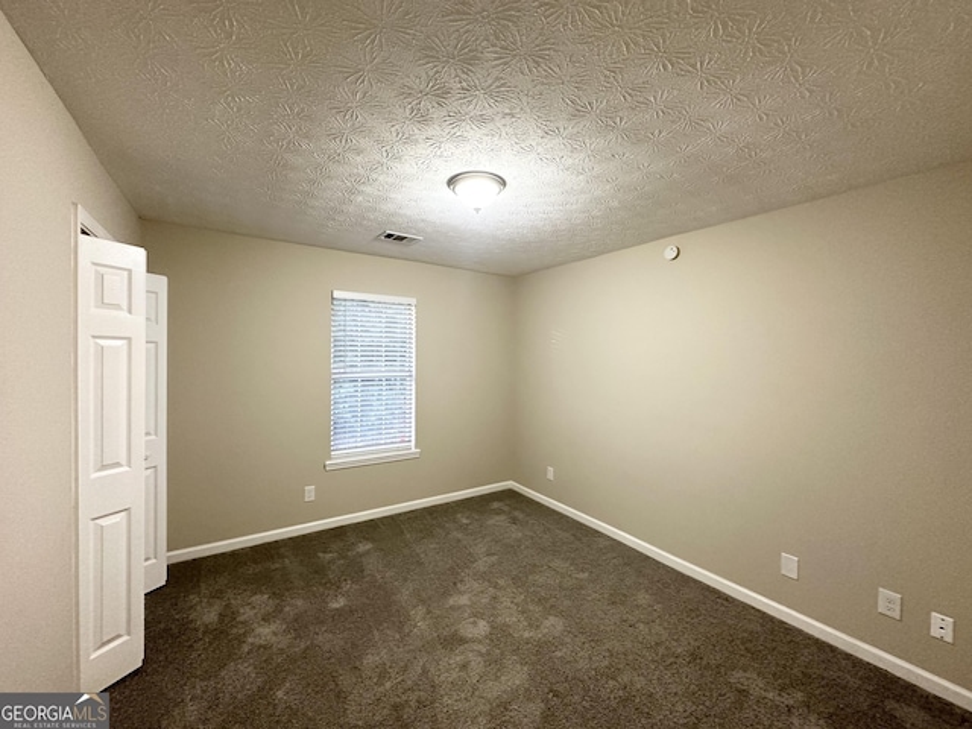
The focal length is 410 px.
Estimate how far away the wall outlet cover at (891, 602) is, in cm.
204.9
